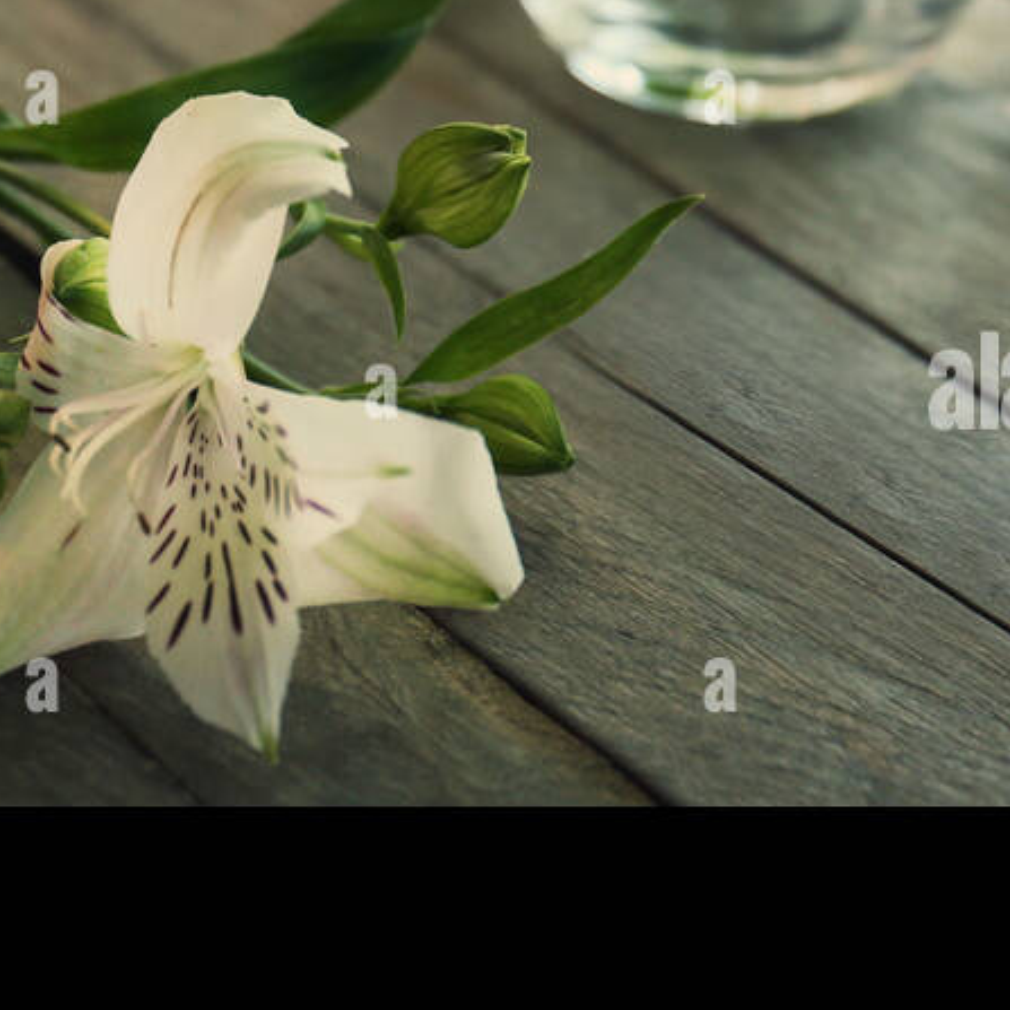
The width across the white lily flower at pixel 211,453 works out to 6.7 centimeters.
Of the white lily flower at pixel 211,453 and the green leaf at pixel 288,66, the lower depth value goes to the white lily flower.
